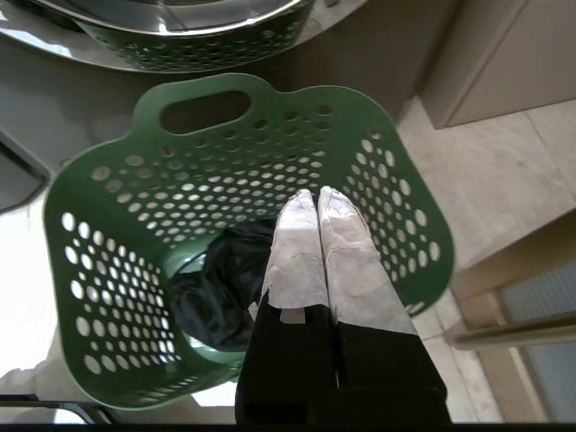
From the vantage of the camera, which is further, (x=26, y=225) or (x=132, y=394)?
(x=26, y=225)

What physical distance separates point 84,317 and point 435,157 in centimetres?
64.3

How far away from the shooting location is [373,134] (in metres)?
0.461

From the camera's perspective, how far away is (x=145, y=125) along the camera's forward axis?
409 millimetres

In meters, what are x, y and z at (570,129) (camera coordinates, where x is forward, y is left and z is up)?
(0.776, -0.565, 0.174)

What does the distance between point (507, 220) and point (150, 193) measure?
24.22 inches

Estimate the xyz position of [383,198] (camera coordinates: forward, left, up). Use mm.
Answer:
(489, -119, 22)

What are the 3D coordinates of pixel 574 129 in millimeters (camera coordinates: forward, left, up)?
(777, -574, 174)

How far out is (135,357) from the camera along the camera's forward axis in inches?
19.01

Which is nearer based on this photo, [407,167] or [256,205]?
[407,167]

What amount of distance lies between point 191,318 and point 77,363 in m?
0.248

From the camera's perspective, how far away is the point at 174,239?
0.629 m

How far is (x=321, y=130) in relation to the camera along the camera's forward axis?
0.499 meters

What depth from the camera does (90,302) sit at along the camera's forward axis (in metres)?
0.440

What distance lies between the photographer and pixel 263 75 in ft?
1.662

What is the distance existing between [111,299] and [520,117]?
807 millimetres

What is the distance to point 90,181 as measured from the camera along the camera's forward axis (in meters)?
0.437

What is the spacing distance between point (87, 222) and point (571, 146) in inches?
34.09

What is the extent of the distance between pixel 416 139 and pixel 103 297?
610 mm

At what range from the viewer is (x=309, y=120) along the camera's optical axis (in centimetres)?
47.9

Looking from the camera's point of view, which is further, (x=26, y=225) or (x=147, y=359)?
(x=26, y=225)
